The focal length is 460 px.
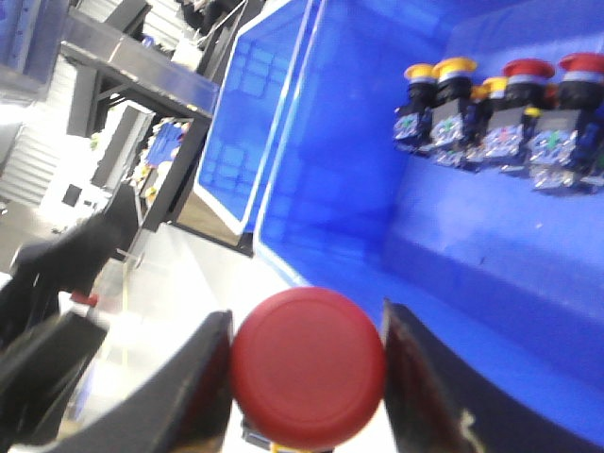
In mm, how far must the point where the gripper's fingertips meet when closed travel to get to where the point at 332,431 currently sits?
26

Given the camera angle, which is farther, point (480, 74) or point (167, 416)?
point (480, 74)

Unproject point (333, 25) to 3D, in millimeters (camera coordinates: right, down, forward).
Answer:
(36, -201, 492)

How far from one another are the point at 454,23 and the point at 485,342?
35.6cm

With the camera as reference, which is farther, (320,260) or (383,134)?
(383,134)

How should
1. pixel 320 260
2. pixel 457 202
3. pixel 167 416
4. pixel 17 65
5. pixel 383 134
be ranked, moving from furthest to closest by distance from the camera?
pixel 17 65, pixel 383 134, pixel 320 260, pixel 457 202, pixel 167 416

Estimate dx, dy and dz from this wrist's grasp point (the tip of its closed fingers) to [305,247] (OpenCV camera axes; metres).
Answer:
(0.004, 0.005, 0.413)

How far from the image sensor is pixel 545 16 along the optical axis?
1.387 feet

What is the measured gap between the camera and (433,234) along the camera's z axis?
0.490 metres

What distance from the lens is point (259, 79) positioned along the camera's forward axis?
3.032 ft

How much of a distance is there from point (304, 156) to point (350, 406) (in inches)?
16.72

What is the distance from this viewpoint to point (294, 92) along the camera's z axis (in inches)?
19.65

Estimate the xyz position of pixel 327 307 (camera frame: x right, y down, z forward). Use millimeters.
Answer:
(7, 22, 113)

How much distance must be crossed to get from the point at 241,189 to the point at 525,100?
673 mm

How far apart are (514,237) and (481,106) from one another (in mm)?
121

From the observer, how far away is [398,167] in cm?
55.3

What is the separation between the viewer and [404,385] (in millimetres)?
93

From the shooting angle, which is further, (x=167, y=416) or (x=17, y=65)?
(x=17, y=65)

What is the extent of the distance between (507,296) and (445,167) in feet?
0.527

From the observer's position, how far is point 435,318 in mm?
399

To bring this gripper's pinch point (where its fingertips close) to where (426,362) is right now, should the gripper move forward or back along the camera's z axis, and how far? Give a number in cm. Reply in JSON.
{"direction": "back", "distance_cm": 3.2}

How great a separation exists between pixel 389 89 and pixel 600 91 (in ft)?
0.813

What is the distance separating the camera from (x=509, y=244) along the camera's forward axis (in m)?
0.402

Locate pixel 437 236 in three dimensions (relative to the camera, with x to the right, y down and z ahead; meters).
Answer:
(0.144, 0.021, 0.483)

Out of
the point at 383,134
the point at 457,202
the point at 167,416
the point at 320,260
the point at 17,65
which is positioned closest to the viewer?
the point at 167,416

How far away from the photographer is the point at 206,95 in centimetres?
93.1

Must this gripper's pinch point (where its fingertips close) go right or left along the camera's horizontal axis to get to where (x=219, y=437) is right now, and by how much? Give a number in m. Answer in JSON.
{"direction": "left", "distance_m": 0.019}
